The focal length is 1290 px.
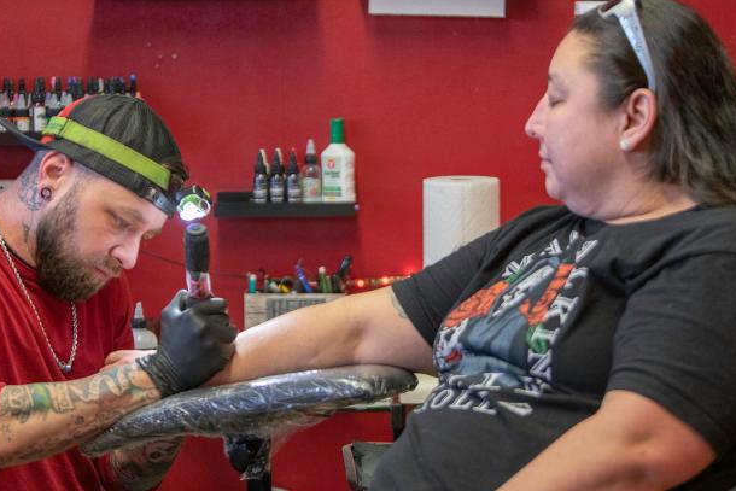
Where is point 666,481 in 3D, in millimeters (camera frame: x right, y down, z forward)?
(311, 246, 1337)

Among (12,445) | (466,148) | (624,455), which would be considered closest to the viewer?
(624,455)

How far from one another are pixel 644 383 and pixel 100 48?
2403mm

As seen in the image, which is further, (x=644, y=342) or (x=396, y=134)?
(x=396, y=134)

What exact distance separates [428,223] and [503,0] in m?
0.63

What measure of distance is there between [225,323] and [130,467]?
368 millimetres

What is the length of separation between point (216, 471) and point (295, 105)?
1.03m

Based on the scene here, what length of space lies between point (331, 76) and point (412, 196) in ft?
1.25

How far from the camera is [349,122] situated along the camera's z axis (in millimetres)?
3420

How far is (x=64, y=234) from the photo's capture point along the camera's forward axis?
1884 mm

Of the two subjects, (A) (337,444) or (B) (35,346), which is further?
(A) (337,444)

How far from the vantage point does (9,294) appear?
6.16ft

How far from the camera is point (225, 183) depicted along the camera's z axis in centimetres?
344

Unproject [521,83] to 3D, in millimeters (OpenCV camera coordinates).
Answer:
(403, -423, 3380)

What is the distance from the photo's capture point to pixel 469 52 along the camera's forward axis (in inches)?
133

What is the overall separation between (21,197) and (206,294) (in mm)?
376

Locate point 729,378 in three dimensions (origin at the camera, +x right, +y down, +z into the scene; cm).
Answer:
(37, 14, 133)

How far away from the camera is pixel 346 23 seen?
339 centimetres

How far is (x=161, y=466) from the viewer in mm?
2001

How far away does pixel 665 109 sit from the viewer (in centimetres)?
155

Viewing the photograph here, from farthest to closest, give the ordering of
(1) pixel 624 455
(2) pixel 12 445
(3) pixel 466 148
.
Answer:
(3) pixel 466 148 > (2) pixel 12 445 > (1) pixel 624 455

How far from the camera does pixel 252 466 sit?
159cm

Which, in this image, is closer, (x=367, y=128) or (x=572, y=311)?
(x=572, y=311)
